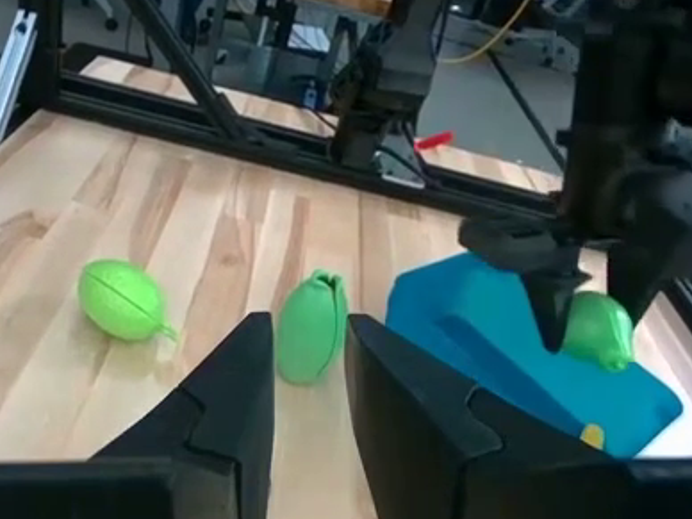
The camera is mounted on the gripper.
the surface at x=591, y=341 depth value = 0.394 m.
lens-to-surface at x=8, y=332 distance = 0.372 m.
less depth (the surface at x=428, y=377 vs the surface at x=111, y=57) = The surface at x=428, y=377.
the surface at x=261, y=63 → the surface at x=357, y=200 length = 2.356 m.
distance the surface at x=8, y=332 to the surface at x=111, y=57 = 0.525 m.
